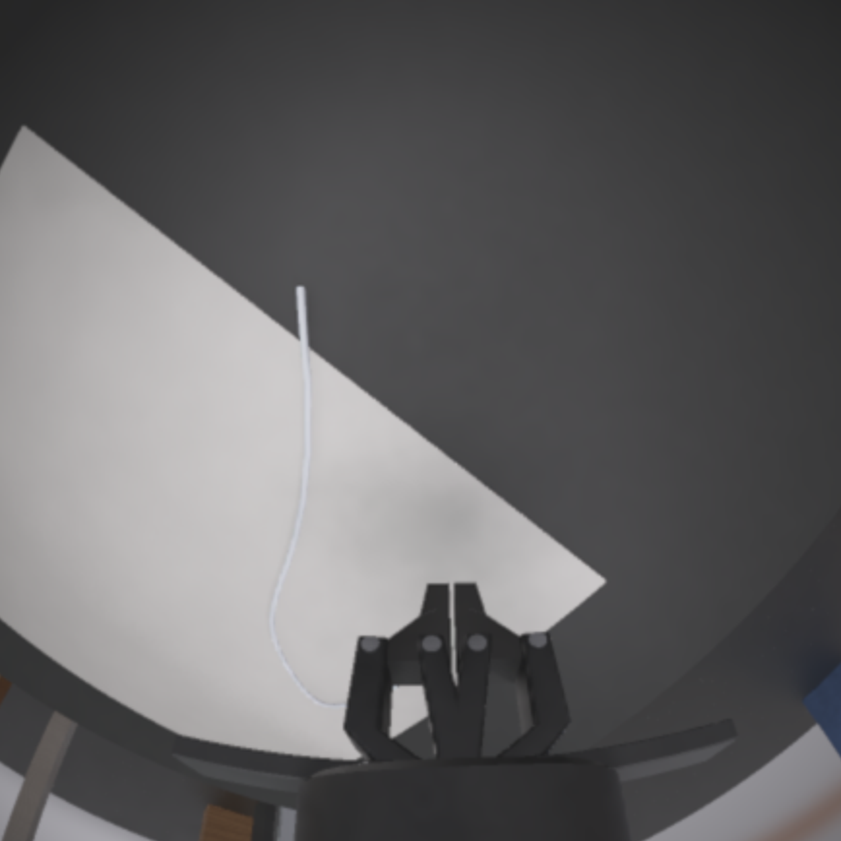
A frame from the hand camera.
I need the approach-axis distance from the fingertips to the spot at pixel <657, 245>. Use a full sentence.
Answer:
The gripper's remaining advance to be level with the spot at pixel <657, 245> is 0.136 metres.
How much further along its pointing direction must the tool tip go to reach the level of the spot at pixel <123, 258>? Use a full sentence.
Answer:
The approach depth from the fingertips to the spot at pixel <123, 258> is about 0.113 metres.
Figure out whether the spot at pixel <657, 245> lies left or right of the hand. Use a full sentence.
Answer:
To reach the spot at pixel <657, 245>, the hand has to go right.
Is the spot at pixel <123, 258> to the gripper's left or to its right? Use a full sentence.
Answer:
In the photo, the spot at pixel <123, 258> is found to the left of the gripper.
